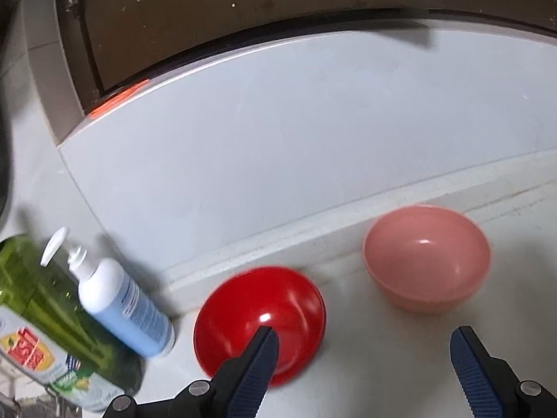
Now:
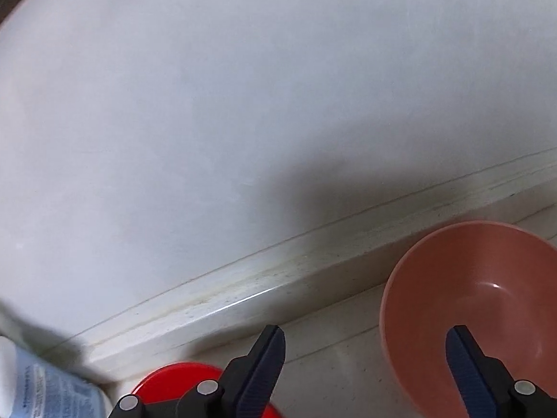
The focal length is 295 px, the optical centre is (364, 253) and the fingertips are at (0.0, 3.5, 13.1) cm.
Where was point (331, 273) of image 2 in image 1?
[338, 234]
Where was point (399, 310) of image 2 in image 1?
[375, 255]
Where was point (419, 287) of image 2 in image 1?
[386, 238]
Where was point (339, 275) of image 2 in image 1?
[342, 236]
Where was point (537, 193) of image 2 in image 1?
[483, 190]
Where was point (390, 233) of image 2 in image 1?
[374, 212]
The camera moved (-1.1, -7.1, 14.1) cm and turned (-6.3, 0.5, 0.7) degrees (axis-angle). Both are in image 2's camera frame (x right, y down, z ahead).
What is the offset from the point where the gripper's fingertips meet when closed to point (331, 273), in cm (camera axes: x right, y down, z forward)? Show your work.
Same point in image 1: (338, 234)
Lens distortion: small
Without the rotation = (338, 234) rotated by (6.3, -0.5, -0.7) degrees = (335, 201)
Shift in y = 201 - 273 = -72 px
Pixels from centre = 201 - 253 = -52 px
Depth = (focal length * move down - pixels from centre * move ahead) / shift = (295 * (-7.1) - (-52) * 14.1) / (-72) = (-2094.5 - (-733.2)) / (-72) = -1361.3 / (-72) = 18.9 cm
Right of the camera = (x - centre x) * depth / focal length = (331 - 364) * 18.9 / 295 = -2.1 cm
Down from the camera = (y - centre y) * depth / focal length = (273 - 253) * 18.9 / 295 = 1.3 cm
Offset = (right, down, depth) - fingertips = (-2.1, 1.3, 18.9) - (0.0, 3.5, 13.1) = (-2.1, -2.2, 5.8) cm
Between the fingers? no
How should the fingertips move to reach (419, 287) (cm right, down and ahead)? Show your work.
Same point in image 1: (386, 238)
Lens distortion: small
Without the rotation = (386, 238) rotated by (6.3, -0.5, -0.7) degrees = (383, 205)
Shift in y = 205 - 287 = -82 px
Pixels from centre = 205 - 253 = -48 px
Depth = (focal length * move down - pixels from centre * move ahead) / shift = (295 * (-7.1) - (-48) * 14.1) / (-82) = (-2094.5 - (-676.8)) / (-82) = -1417.7 / (-82) = 17.3 cm
Right of the camera = (x - centre x) * depth / focal length = (419 - 364) * 17.3 / 295 = 3.2 cm
Down from the camera = (y - centre y) * depth / focal length = (287 - 253) * 17.3 / 295 = 2.0 cm
Offset = (right, down, depth) - fingertips = (3.2, 2.0, 17.3) - (0.0, 3.5, 13.1) = (3.2, -1.5, 4.2) cm
Between the fingers? no
